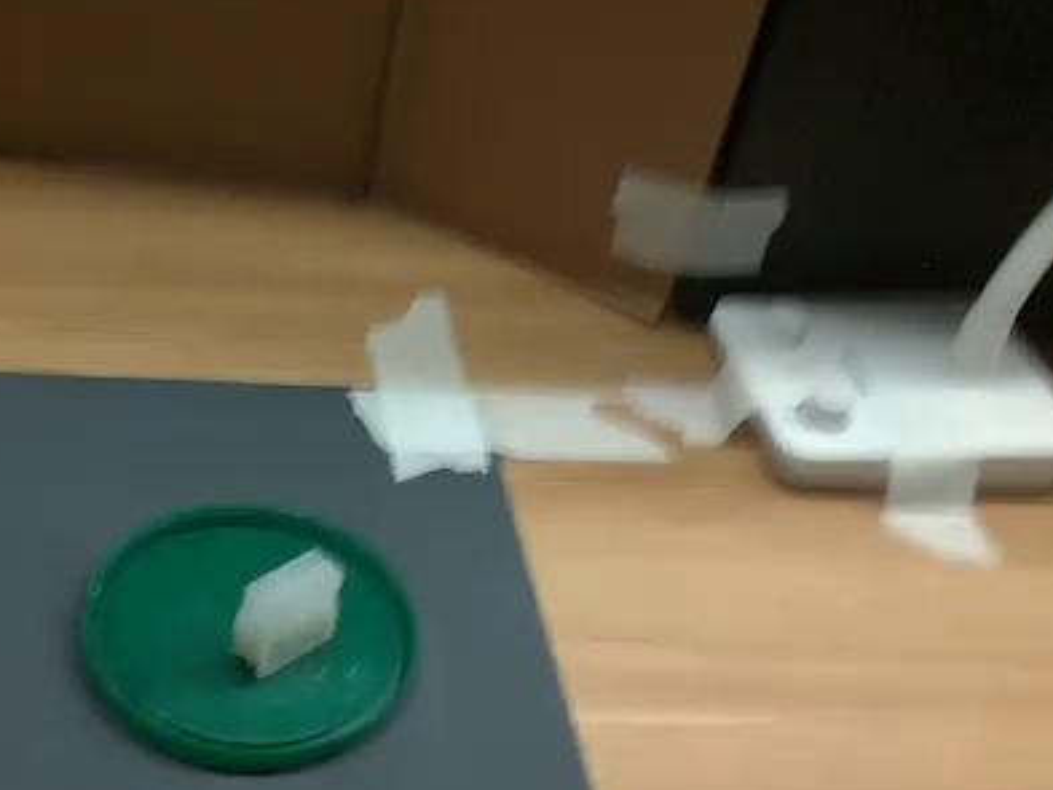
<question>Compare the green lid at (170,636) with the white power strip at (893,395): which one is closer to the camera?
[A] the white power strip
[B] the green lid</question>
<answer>[B] the green lid</answer>
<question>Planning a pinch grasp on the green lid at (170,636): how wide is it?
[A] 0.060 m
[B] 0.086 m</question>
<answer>[B] 0.086 m</answer>
